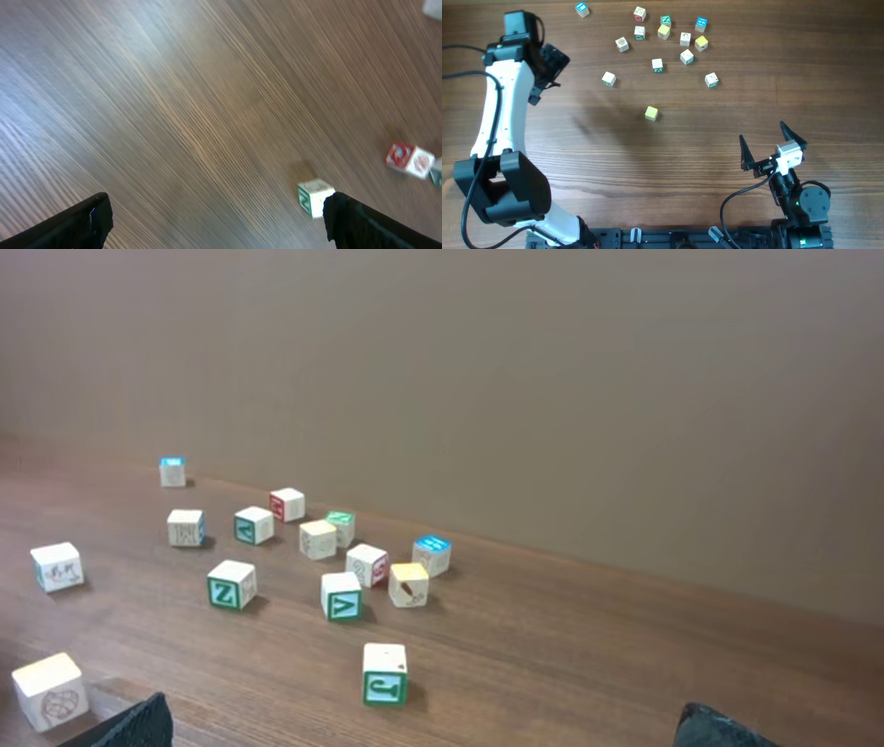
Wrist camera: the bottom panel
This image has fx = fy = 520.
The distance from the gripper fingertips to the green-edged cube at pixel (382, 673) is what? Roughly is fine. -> 26 cm
